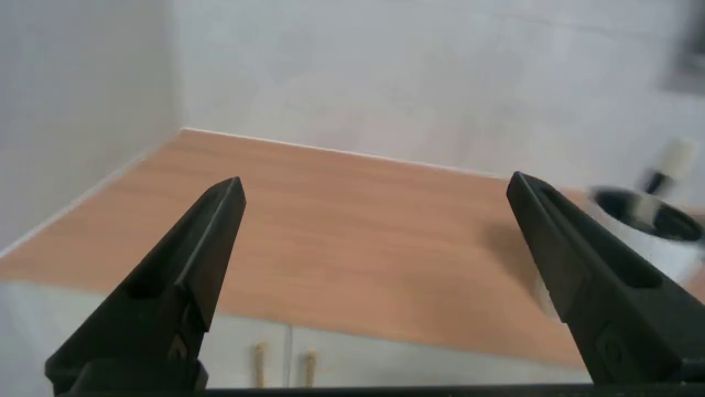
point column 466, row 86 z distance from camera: 92.3 cm
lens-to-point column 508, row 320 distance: 56.0 cm
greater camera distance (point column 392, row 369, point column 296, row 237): Point column 296, row 237
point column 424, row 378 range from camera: 57.5 cm
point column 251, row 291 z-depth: 53.6 cm
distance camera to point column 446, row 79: 91.9 cm
